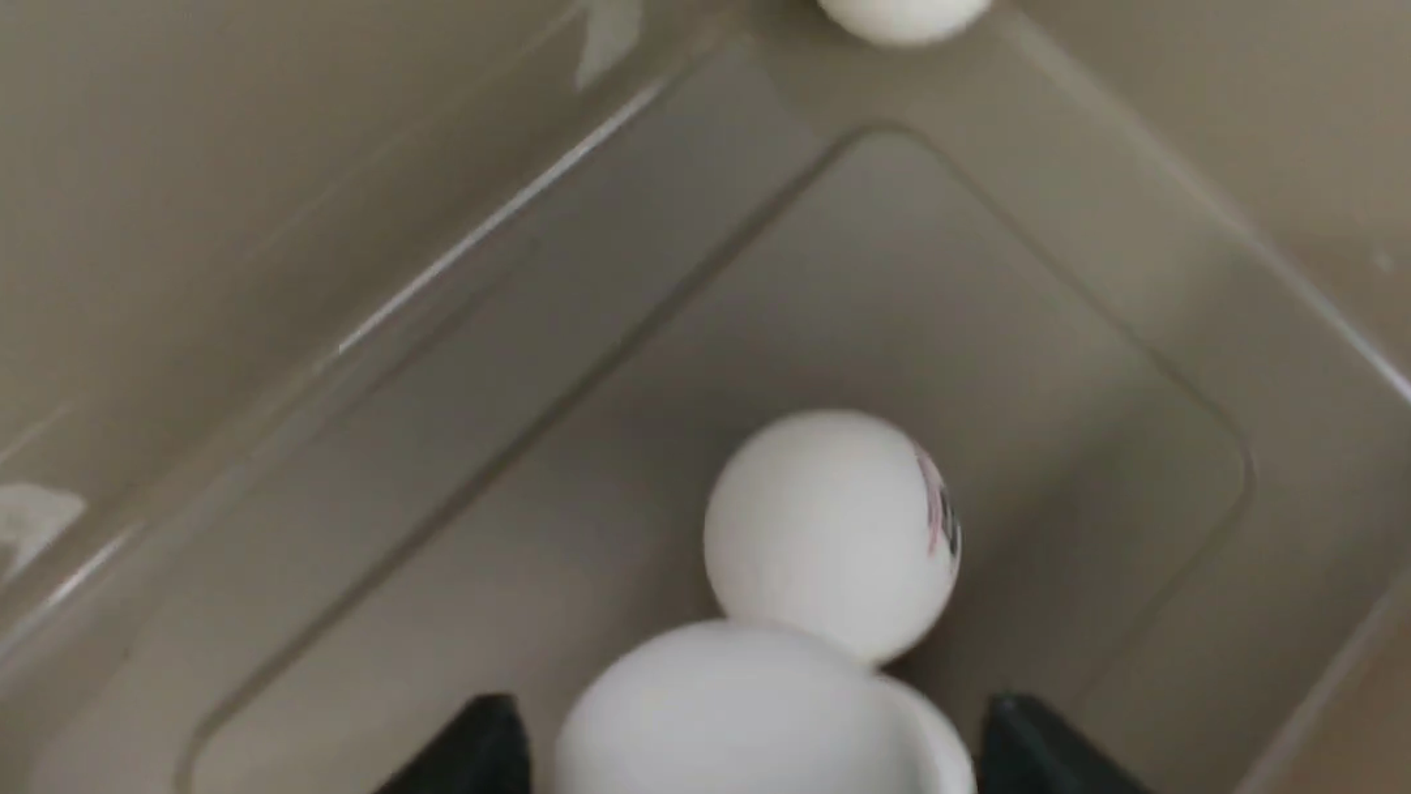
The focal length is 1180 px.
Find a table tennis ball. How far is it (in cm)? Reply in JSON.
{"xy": [833, 543], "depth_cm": 15.8}
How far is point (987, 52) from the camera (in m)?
0.227
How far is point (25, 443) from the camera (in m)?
0.155
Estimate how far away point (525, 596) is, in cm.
18.9
